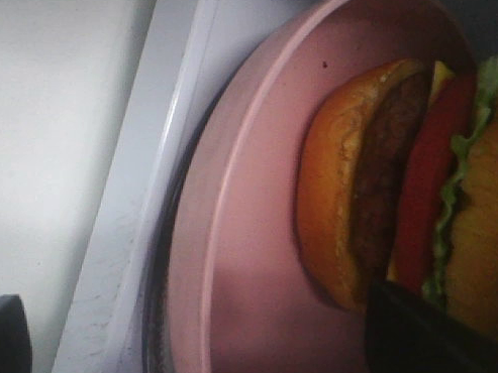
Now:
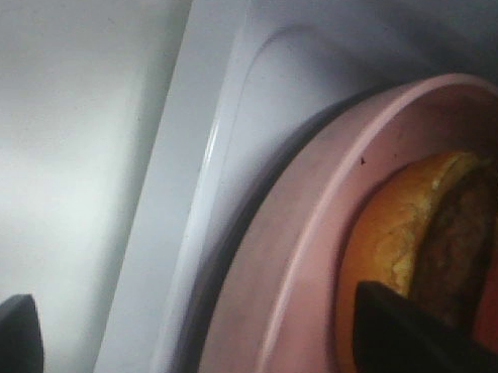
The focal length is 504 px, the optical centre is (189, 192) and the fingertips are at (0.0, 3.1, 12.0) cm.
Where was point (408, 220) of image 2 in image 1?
[357, 104]
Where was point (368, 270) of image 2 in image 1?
[323, 146]
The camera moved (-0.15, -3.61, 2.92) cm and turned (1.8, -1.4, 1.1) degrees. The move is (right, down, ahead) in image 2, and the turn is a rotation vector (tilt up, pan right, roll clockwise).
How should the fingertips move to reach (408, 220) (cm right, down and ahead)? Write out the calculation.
Match in image 1: (357, 104)
Lens distortion: small
Without the rotation = (357, 104) rotated by (-1.8, 1.4, -1.1) degrees = (368, 116)
Parallax in y = 116 - 220 = -104 px
Pixels from centre = 116 - 192 = -76 px
Depth = (focal length × move down - pixels from centre × move ahead) / parallax = (504 × (-3.61) - (-76) × 2.92) / (-104) = (-1819.44 - (-221.92)) / (-104) = -1597.52 / (-104) = 15.4 cm
Right of the camera = (x - centre x) × depth / focal length = (408 - 189) × 15.4 / 504 = 6.7 cm
Down from the camera = (y - centre y) × depth / focal length = (220 - 192) × 15.4 / 504 = 0.9 cm
Offset = (right, down, depth) - fingertips = (6.7, 0.9, 15.4) - (0.0, 3.1, 12.0) = (6.7, -2.2, 3.4) cm
Between the fingers? no
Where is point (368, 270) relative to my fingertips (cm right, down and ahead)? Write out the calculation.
Match in image 1: (323, 146)
Lens distortion: small
Without the rotation = (323, 146) rotated by (-1.8, 1.4, -1.1) degrees = (335, 159)
Parallax in y = 159 - 270 = -111 px
Pixels from centre = 159 - 192 = -33 px
Depth = (focal length × move down - pixels from centre × move ahead) / parallax = (504 × (-3.61) - (-33) × 2.92) / (-111) = (-1819.44 - (-96.36)) / (-111) = -1723.08 / (-111) = 15.5 cm
Right of the camera = (x - centre x) × depth / focal length = (368 - 189) × 15.5 / 504 = 5.5 cm
Down from the camera = (y - centre y) × depth / focal length = (270 - 192) × 15.5 / 504 = 2.4 cm
Offset = (right, down, depth) - fingertips = (5.5, 2.4, 15.5) - (0.0, 3.1, 12.0) = (5.5, -0.7, 3.5) cm
Between the fingers? no
